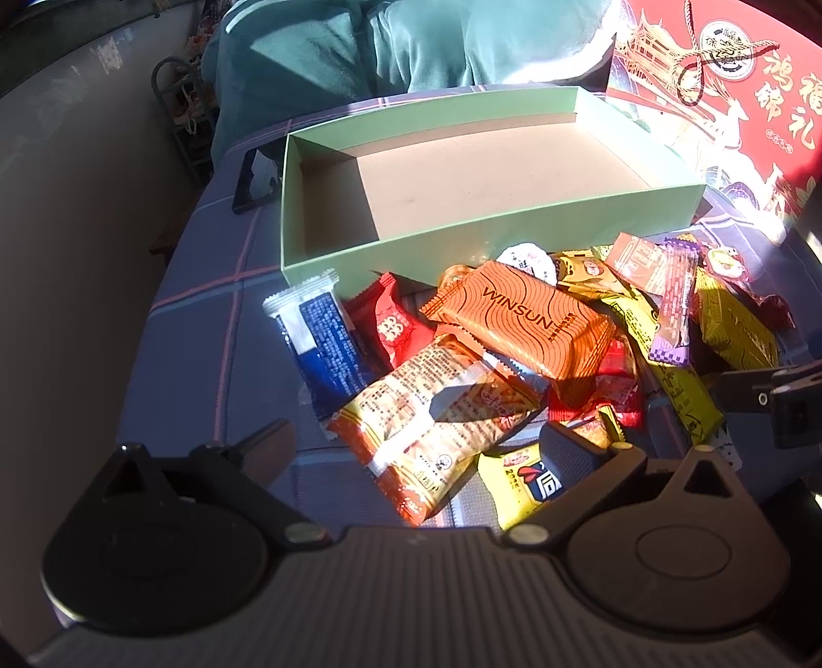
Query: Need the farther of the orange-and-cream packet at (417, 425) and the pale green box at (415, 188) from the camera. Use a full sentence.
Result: In this photo, of the orange-and-cream packet at (417, 425) and the pale green box at (415, 188), the more distant one is the pale green box.
